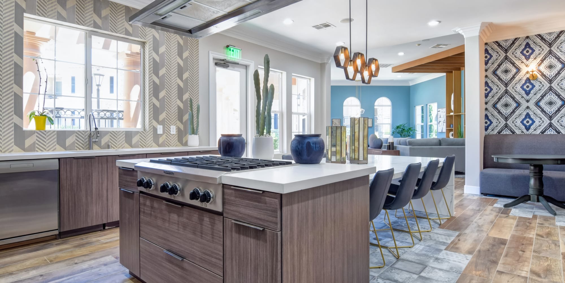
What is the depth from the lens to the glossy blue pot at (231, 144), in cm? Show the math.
Opposite edges: (217, 145), (246, 145)
Real span across the line of sight ~ 19.7 cm
Span in the image = 246 - 217 = 29 px
Focal length ~ 310 px
Depth = focal length * real span / span in the image = 310 * 19.7 / 29 = 210.6 cm
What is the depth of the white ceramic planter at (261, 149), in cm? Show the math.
Opposite edges: (263, 136), (263, 159)
Real span across the line of sight ~ 15.7 cm
Span in the image = 159 - 136 = 23 px
Depth = focal length * real span / span in the image = 310 * 15.7 / 23 = 211.6 cm
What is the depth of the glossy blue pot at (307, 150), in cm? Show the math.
Opposite edges: (290, 148), (324, 148)
Real span across the line of sight ~ 19.9 cm
Span in the image = 324 - 290 = 34 px
Depth = focal length * real span / span in the image = 310 * 19.9 / 34 = 181.4 cm
